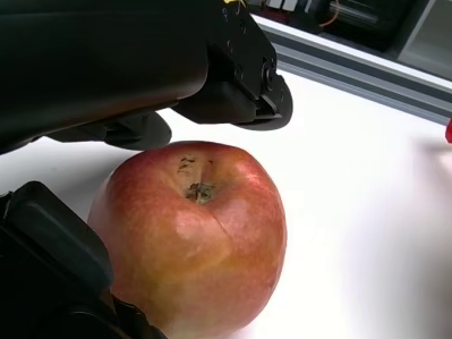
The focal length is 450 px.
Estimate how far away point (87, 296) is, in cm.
9.2
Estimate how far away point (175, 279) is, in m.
0.126
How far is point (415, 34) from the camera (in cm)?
324.2
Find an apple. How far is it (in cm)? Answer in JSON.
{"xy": [189, 236], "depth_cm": 12.7}
